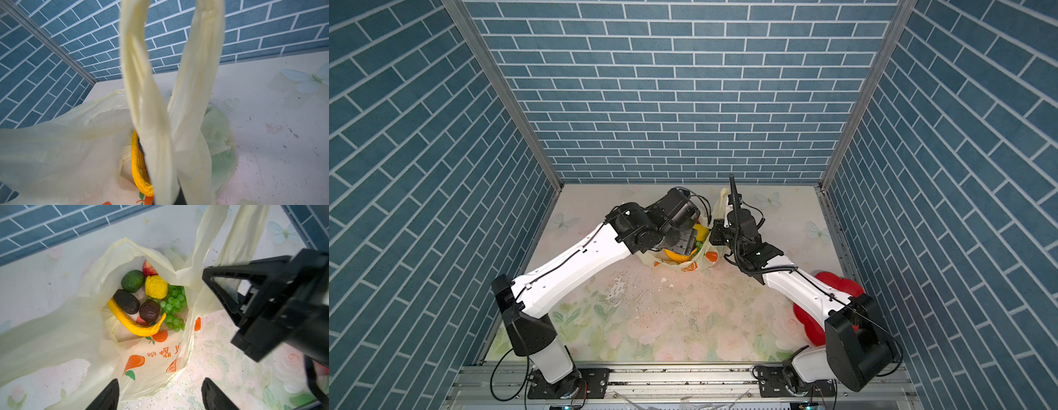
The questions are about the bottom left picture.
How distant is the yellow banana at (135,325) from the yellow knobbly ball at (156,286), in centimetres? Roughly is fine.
approx. 11 cm
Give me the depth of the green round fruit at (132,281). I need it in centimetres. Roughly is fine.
approx. 32 cm
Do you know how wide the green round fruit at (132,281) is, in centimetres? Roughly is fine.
approx. 7 cm
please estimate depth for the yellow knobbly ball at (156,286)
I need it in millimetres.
approx. 308 mm
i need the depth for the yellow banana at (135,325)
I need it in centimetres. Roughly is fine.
approx. 32 cm
